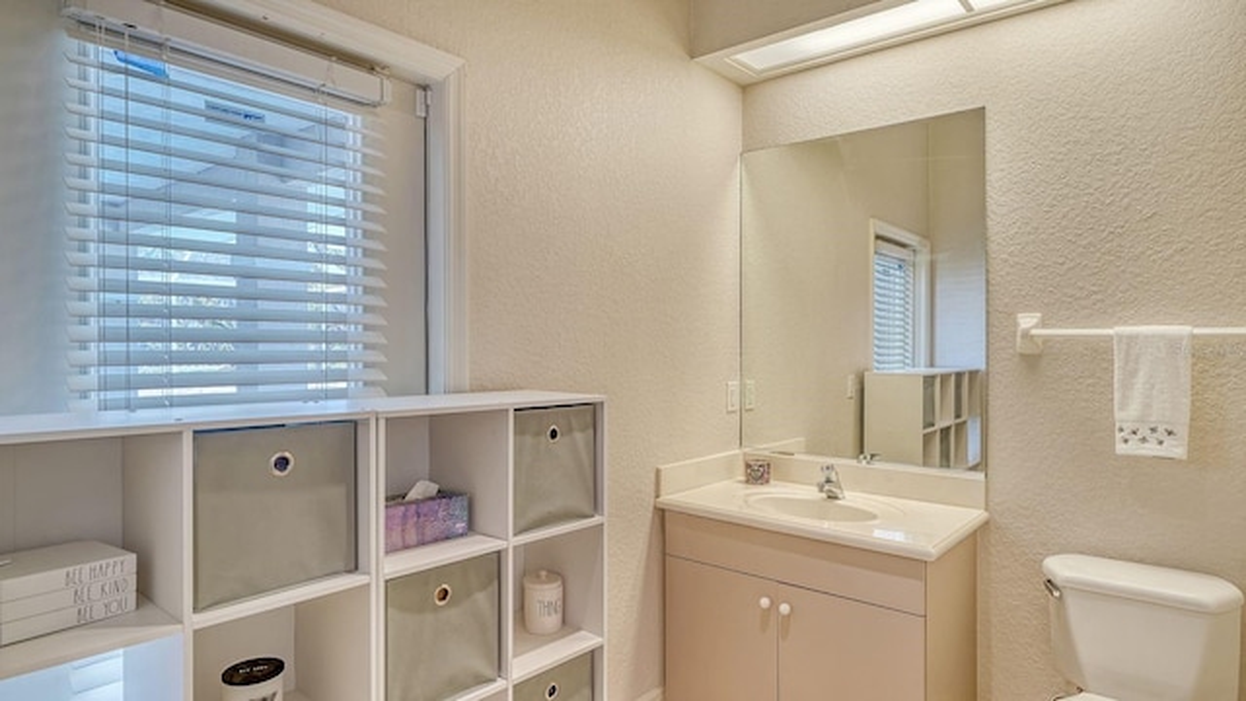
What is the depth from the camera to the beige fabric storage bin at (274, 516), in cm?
120.7
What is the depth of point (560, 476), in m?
1.675
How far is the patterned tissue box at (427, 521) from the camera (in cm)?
151.5
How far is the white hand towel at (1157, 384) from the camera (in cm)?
183.0
